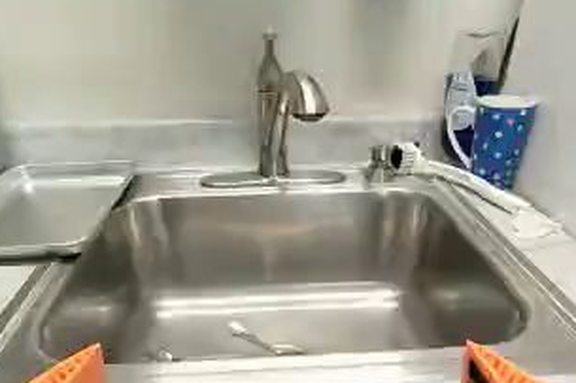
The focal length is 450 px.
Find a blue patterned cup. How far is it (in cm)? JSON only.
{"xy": [503, 114], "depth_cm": 71.3}
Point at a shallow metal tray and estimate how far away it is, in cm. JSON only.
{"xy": [38, 208], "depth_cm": 72.5}
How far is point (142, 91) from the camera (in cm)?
83.8
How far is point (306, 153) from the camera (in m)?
0.882
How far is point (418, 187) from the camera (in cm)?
78.6
